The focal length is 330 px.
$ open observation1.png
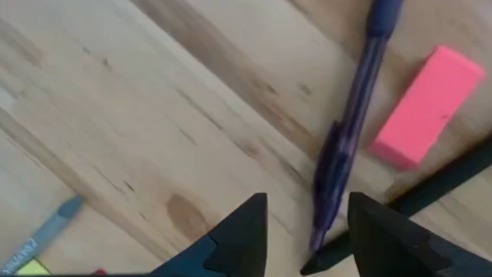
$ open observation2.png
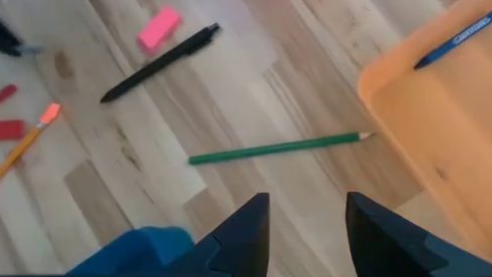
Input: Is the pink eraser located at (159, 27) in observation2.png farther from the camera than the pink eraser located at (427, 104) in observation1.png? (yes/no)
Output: yes
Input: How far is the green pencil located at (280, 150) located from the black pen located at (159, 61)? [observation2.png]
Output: 15.0 cm
